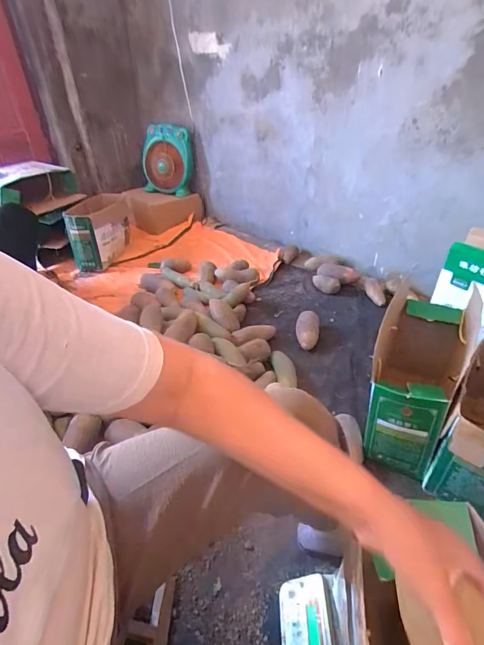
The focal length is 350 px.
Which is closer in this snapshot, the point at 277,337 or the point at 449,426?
the point at 449,426

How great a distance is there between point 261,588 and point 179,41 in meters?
1.740

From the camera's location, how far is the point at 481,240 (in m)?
1.032

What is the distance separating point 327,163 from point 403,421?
1.124 meters

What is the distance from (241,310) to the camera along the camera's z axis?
1322mm

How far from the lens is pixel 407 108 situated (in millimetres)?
1138

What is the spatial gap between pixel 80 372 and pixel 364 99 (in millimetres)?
1377

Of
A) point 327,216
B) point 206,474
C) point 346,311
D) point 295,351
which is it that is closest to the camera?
point 206,474

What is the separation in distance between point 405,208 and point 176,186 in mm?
1116

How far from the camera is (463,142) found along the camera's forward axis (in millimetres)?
1085

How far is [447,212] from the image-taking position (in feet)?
3.966

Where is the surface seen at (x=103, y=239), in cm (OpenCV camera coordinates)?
(-58.4, -35.1, 148.9)

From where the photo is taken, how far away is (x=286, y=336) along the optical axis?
4.091 ft

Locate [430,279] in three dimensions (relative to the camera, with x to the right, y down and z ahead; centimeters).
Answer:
(72.3, -16.6, 135.5)

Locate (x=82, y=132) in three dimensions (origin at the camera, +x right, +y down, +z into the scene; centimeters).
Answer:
(-75.8, -90.4, 168.2)

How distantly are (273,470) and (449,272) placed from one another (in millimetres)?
958

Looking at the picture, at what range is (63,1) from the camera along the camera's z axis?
131.9 cm

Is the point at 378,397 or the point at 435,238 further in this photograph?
the point at 435,238

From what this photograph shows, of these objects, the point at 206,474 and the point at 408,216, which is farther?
the point at 408,216

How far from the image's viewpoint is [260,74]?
1333mm

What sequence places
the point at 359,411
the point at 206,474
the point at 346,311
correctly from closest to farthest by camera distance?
the point at 206,474, the point at 359,411, the point at 346,311

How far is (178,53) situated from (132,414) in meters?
1.580

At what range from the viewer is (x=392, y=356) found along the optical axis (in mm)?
954
